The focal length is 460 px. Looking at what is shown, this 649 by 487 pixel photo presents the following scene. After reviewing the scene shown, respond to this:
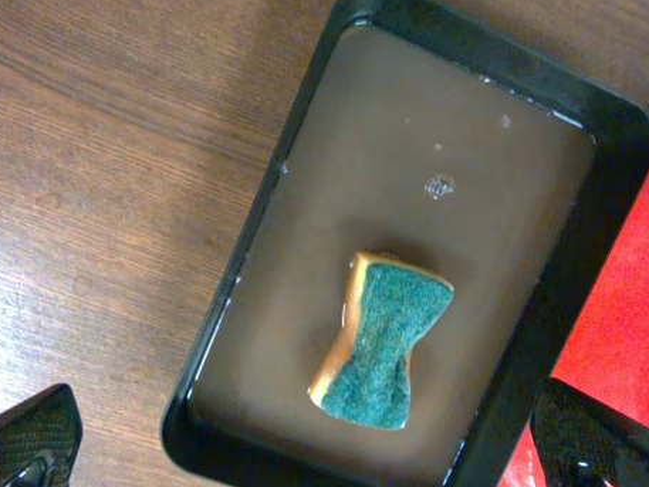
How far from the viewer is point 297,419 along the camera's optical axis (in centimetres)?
28.1

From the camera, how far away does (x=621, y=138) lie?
0.264m

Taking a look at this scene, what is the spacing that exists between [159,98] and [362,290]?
0.156 metres

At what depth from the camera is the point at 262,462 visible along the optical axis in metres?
0.273

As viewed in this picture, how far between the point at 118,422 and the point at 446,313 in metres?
0.209

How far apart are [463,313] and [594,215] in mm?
93

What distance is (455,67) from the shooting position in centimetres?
26.9

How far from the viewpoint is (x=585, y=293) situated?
255 millimetres

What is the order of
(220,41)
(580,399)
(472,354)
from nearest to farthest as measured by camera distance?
(580,399)
(220,41)
(472,354)

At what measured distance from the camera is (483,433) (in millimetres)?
283

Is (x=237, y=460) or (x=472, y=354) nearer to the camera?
(x=237, y=460)

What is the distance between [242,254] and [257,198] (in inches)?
1.54

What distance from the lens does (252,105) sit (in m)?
0.261

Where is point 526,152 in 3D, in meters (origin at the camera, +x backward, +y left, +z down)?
(-0.280, -0.121, -0.055)

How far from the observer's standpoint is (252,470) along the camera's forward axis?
264mm

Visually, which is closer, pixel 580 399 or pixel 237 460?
pixel 580 399

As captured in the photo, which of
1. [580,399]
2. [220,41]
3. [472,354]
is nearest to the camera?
[580,399]

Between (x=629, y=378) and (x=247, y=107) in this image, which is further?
(x=629, y=378)

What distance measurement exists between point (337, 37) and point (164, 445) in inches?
9.39

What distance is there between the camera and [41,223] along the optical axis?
0.831 feet

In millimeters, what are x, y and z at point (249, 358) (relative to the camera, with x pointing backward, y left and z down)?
(-273, 45, 68)

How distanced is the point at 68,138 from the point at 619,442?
274 mm

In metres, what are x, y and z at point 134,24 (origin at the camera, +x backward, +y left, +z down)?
(-0.250, 0.105, -0.121)
